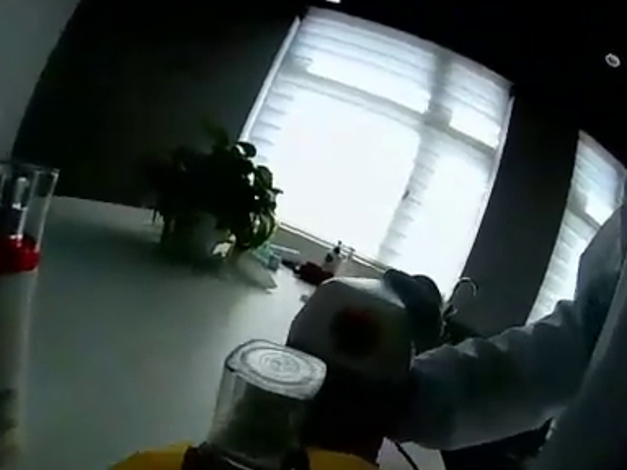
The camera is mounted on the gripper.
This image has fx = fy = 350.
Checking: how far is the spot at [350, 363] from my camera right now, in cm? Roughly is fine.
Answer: 18
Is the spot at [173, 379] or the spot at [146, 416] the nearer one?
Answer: spot at [146, 416]
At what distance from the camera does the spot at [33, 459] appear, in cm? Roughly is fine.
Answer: 11
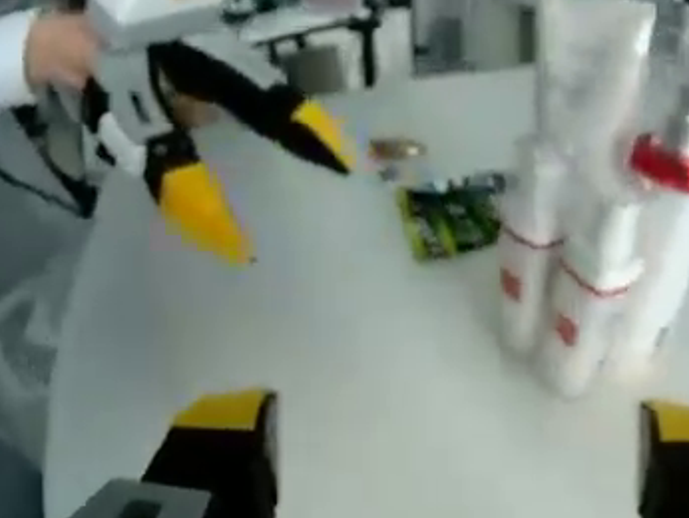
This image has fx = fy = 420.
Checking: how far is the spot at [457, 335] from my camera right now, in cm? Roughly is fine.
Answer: 24
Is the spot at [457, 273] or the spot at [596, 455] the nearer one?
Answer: spot at [596, 455]
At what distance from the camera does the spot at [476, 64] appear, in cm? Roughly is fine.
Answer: 329
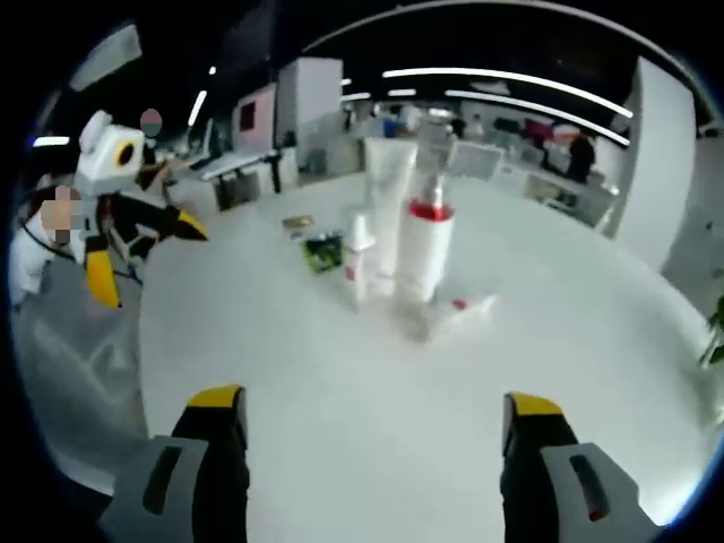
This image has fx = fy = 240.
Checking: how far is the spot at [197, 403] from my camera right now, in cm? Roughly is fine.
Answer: 7
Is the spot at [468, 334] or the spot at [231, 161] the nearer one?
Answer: spot at [468, 334]
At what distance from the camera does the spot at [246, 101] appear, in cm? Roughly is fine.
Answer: 63
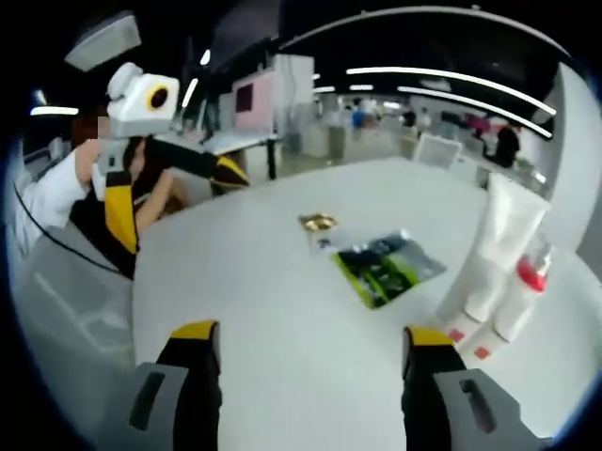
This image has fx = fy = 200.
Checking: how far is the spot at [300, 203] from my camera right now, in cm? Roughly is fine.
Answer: 47
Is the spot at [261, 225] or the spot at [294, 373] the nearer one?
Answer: spot at [294, 373]
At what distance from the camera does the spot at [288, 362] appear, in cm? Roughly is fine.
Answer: 17
